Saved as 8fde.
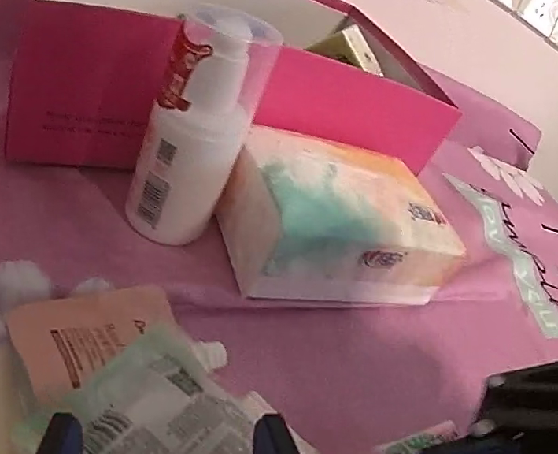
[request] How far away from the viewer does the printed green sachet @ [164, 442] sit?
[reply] 14.1 cm.
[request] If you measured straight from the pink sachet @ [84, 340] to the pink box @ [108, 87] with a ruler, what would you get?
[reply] 12.5 cm.
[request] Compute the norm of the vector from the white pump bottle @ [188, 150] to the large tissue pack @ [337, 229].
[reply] 7.3 cm.
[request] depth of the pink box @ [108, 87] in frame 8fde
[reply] 22.0 cm.
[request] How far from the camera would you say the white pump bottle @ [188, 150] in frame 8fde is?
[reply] 20.5 cm.
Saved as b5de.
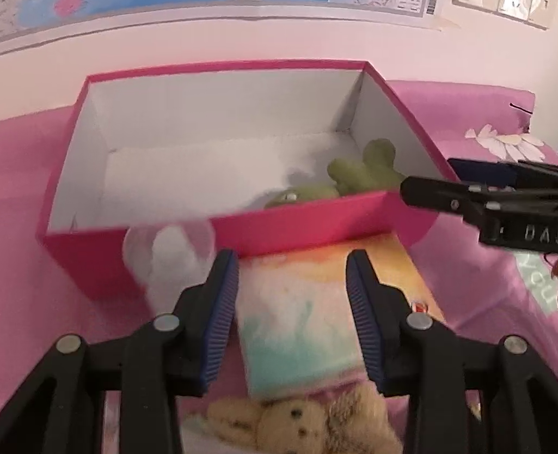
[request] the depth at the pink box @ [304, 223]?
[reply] 20.3 cm.
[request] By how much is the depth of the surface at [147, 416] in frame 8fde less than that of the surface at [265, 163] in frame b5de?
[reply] 18.8 cm.
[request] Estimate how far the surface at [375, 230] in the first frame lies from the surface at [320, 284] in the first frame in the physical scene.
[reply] 3.8 cm.
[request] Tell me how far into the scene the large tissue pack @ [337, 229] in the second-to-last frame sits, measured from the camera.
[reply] 21.5 cm.
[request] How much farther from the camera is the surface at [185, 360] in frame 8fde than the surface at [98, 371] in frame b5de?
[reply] 10.7 cm.
